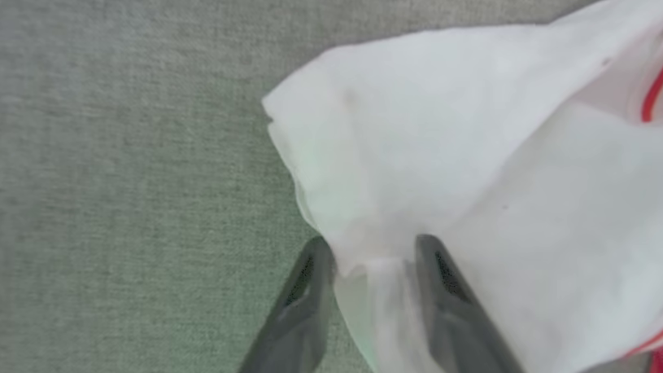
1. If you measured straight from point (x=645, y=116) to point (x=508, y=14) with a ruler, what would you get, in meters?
0.053 meters
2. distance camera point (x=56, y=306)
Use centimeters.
Around 12.6 centimeters.
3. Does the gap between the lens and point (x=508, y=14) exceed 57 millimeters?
yes
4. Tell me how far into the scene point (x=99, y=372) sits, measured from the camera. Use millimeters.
Approximately 130 millimeters.
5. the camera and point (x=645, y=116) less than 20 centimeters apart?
yes
